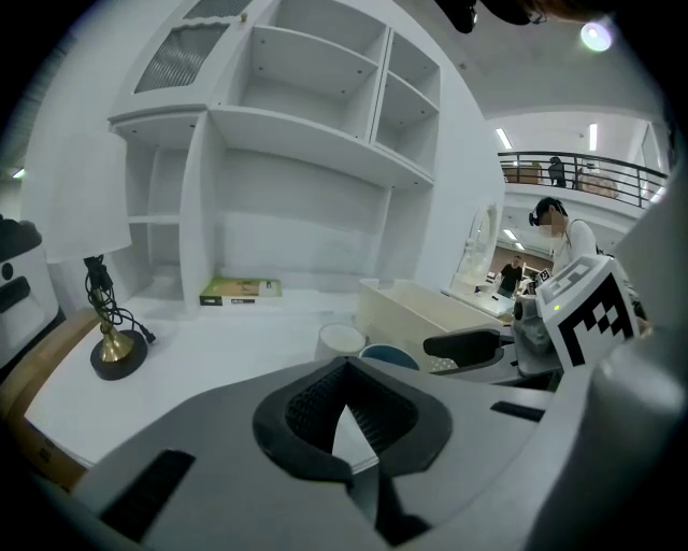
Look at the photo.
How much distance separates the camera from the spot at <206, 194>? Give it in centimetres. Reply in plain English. In this image, the depth of the spot at <206, 194> is roughly 33.9 centimetres.
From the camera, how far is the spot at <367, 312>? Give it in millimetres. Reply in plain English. The z-distance from the camera to the spot at <367, 312> is 410 millimetres.
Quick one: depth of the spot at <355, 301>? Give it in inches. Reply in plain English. From the viewpoint of this photo, the spot at <355, 301> is 25.7 inches away.
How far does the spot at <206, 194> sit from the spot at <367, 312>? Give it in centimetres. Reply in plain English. Going straight from the spot at <367, 312> to the spot at <206, 194> covers 54.7 centimetres.
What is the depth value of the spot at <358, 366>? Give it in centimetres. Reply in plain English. The estimated depth of the spot at <358, 366> from the camera is 9.3 centimetres.
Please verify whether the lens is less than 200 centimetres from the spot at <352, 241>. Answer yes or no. yes
